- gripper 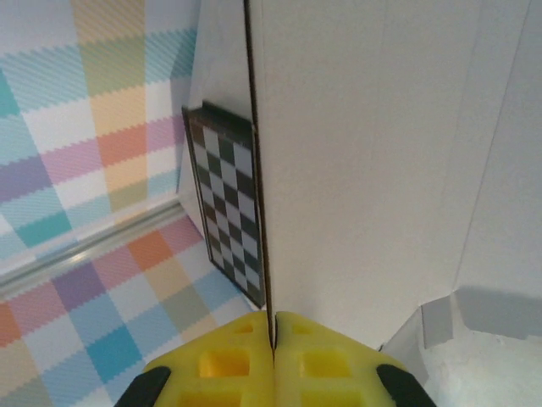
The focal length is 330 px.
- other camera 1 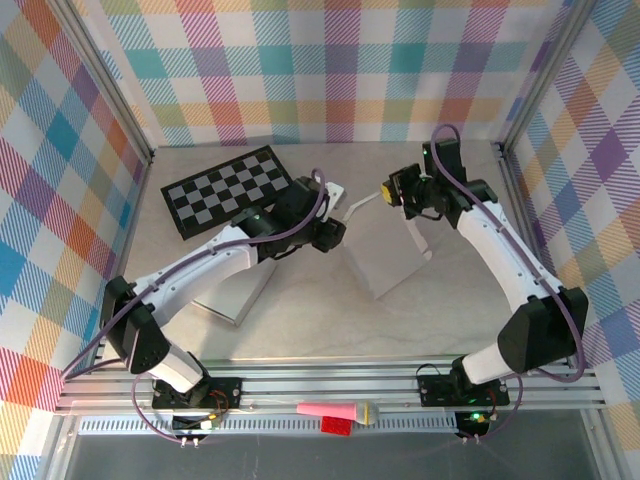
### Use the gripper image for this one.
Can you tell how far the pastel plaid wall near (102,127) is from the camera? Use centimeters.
54.6

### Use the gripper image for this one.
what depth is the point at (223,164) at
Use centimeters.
51.2

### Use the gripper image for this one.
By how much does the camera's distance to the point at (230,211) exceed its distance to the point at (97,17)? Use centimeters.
16.0

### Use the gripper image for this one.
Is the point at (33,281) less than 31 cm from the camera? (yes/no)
No

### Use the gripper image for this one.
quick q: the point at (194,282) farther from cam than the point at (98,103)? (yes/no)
Yes

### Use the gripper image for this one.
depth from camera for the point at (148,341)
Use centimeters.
74.5

